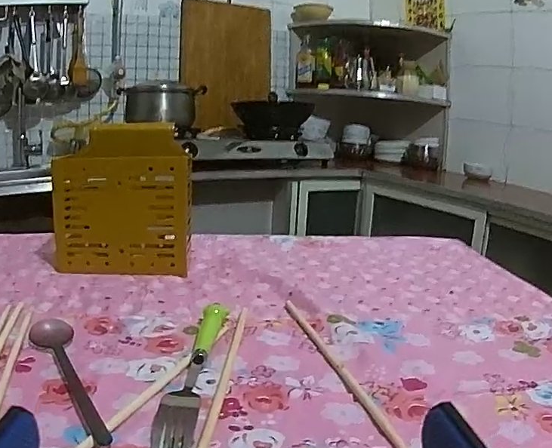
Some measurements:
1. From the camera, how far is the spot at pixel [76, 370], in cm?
Roughly 29 centimetres
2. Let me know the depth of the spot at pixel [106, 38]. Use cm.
Roughly 163 centimetres
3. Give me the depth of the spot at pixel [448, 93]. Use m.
Roughly 1.98 metres
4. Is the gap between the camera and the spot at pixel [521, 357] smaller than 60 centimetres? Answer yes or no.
Yes
